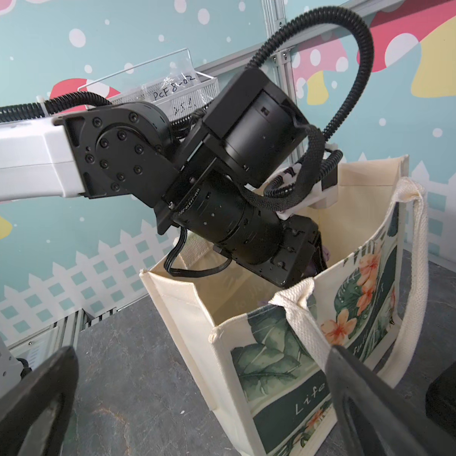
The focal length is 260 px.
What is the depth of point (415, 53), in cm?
41.1
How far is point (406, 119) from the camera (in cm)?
46.3
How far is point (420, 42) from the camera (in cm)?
40.1
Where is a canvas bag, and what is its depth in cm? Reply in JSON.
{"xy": [253, 350], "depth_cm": 20.1}
